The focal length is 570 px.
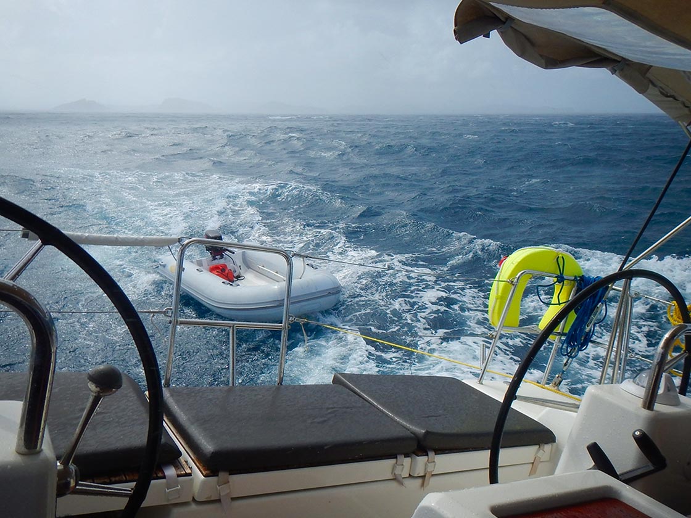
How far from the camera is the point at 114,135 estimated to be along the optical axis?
101 ft

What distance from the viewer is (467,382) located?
2.60 meters

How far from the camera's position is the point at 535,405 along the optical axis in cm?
236

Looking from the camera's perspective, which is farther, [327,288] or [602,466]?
[327,288]

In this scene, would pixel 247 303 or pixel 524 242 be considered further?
pixel 524 242

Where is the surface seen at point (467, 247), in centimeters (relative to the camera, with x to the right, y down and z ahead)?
(221, -21, 1029)

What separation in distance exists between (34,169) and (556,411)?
58.8 feet

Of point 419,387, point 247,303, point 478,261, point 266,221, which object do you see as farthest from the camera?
point 266,221

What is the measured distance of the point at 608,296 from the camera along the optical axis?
6484mm

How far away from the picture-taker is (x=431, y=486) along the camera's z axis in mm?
1658

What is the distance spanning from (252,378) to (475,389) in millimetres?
4211

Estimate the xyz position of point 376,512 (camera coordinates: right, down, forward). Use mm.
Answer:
(85, 701, 1581)

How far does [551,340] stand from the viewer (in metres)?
5.30

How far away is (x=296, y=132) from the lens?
3316cm

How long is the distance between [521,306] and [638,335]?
4.76 feet

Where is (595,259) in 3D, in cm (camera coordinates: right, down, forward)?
(419, 1, 959)

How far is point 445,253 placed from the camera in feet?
33.0

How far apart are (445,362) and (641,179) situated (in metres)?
13.3

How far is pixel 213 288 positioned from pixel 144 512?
6.36 meters

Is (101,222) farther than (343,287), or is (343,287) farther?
(101,222)

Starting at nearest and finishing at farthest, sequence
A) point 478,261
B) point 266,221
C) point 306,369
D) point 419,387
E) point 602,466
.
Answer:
point 602,466
point 419,387
point 306,369
point 478,261
point 266,221

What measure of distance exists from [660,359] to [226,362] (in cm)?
547

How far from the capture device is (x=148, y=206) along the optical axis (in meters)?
12.5
